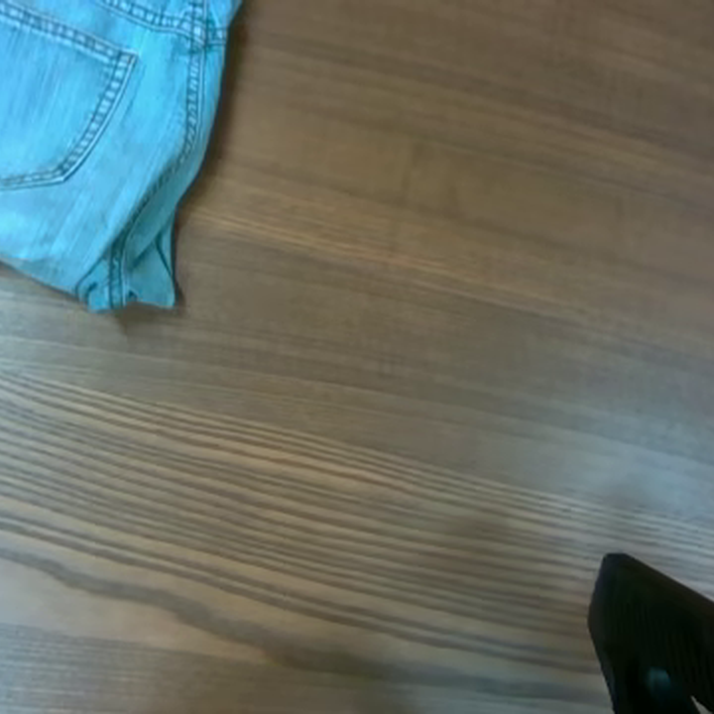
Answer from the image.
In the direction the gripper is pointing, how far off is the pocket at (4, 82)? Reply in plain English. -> The pocket at (4, 82) lies ahead of the gripper tips, along the gripper axis, by 34.1 centimeters.
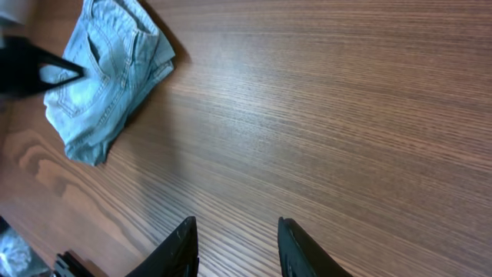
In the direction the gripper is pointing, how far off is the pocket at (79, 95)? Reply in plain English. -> The pocket at (79, 95) lies ahead of the gripper tips, along the gripper axis, by 34.4 centimeters.
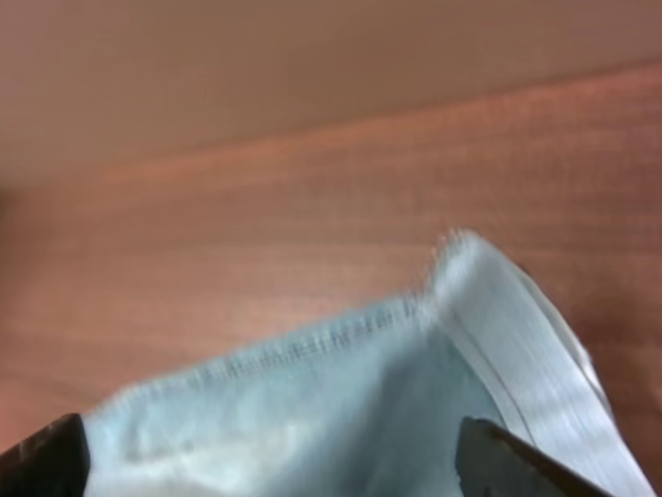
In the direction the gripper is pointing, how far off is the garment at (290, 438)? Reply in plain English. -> The garment at (290, 438) lies ahead of the gripper tips, along the gripper axis, by 13.6 centimeters.
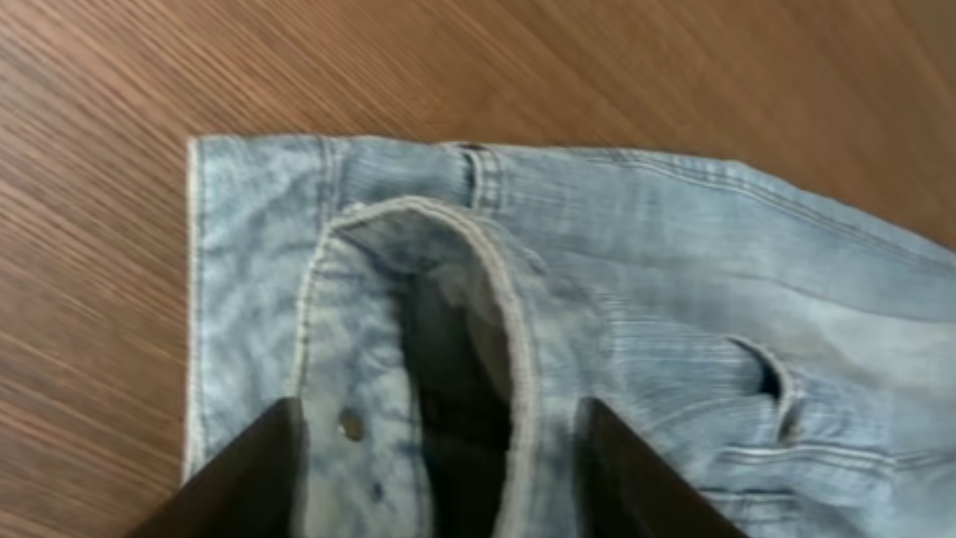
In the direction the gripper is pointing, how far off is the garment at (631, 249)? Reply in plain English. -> The garment at (631, 249) lies ahead of the gripper tips, along the gripper axis, by 16.8 centimeters.
